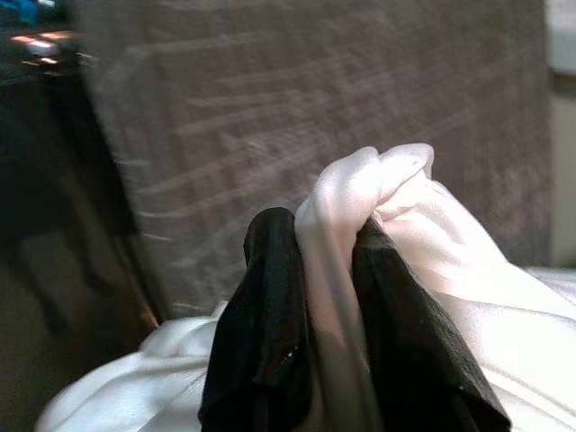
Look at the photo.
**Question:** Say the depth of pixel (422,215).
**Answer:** 0.107 meters

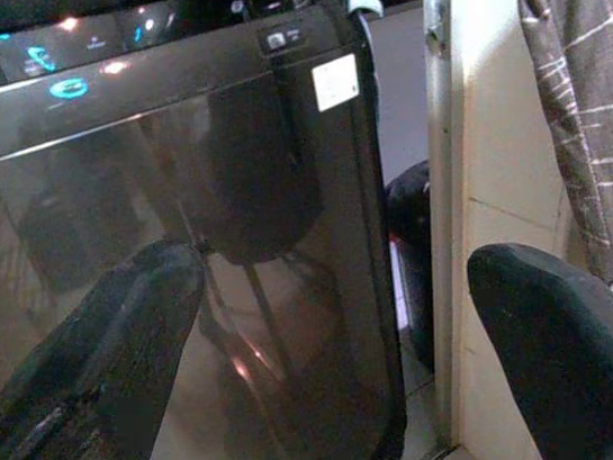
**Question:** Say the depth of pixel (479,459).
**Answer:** 0.831 meters

